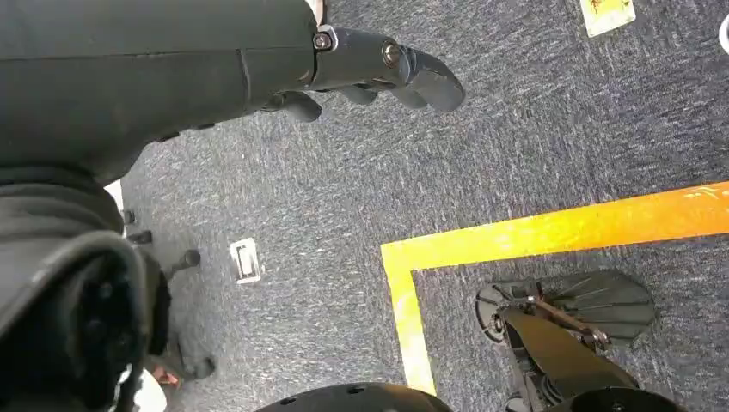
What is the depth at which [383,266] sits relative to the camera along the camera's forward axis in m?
0.757

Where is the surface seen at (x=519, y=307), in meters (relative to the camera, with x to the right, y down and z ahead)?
(0.218, 0.142, 0.549)

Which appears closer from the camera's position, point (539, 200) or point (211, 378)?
point (539, 200)

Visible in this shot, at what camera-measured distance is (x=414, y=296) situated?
0.719 meters

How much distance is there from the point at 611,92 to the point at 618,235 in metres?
0.200

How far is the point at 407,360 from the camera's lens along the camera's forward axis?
2.430 feet

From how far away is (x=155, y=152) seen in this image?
125.6 centimetres

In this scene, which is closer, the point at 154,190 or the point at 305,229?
the point at 305,229

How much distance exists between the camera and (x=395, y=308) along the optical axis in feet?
2.452

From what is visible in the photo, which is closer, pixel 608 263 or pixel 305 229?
pixel 608 263

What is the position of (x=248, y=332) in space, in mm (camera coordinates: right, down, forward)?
(-352, 340, 1042)

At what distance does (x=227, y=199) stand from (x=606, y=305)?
3.034ft

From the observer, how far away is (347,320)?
0.829m

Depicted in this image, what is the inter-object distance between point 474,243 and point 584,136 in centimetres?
23.3

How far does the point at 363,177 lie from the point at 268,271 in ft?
1.307

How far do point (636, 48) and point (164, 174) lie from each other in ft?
4.231

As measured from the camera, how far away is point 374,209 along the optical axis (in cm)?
75.8

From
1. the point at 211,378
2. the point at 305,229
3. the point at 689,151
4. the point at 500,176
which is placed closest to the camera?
the point at 689,151

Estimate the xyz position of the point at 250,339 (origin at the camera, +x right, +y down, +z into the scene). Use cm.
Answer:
(-34.6, 35.8, 103.8)

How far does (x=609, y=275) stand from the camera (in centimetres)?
51.2

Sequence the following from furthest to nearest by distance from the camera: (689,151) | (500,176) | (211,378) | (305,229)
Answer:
(211,378)
(305,229)
(500,176)
(689,151)

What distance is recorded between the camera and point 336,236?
824mm

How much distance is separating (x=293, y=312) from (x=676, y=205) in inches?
31.13
